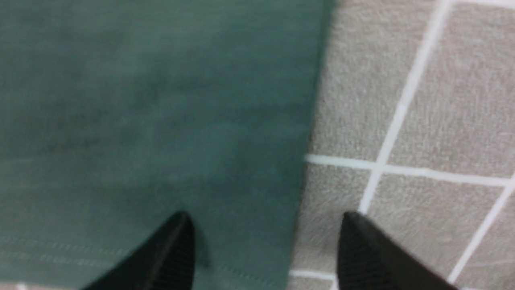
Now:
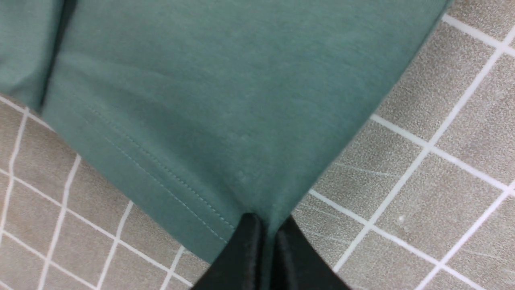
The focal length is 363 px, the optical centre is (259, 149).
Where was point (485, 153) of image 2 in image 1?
[465, 151]
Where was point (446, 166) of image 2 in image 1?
[414, 184]
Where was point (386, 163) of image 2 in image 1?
[329, 208]
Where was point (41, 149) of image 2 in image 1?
out of view
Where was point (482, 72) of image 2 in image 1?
[424, 39]
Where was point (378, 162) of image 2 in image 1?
[318, 210]
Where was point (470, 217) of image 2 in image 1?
[469, 231]
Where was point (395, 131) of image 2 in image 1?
[324, 166]
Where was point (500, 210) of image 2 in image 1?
[507, 209]
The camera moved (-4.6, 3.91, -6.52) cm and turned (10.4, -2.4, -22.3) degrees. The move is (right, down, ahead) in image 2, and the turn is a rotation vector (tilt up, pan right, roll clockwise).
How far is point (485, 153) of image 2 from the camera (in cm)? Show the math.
Same point in image 1: (465, 151)
Lens distortion: small
With the camera's turn undone = (465, 151) rotated by (-10.4, 2.4, 22.3) degrees = (463, 304)
Disparity in y = 304 − 153 = 151 px
Pixels from centre = 304 − 149 = 155 px
Depth = (focal length × move down − pixels from centre × move ahead) / disparity = (363 × 3.91 − 155 × (-6.52)) / 151 = (1419.33 − (-1010.6)) / 151 = 2429.93 / 151 = 16.1 cm
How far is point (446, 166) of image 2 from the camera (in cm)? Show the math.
Same point in image 1: (414, 184)
Lens distortion: small
With the camera's turn undone = (414, 184) rotated by (-10.4, 2.4, 22.3) degrees = (400, 316)
Disparity in y = 316 − 166 = 150 px
Pixels from centre = 316 − 149 = 167 px
Depth = (focal length × move down − pixels from centre × move ahead) / disparity = (363 × 3.91 − 167 × (-6.52)) / 150 = (1419.33 − (-1088.84)) / 150 = 2508.17 / 150 = 16.7 cm
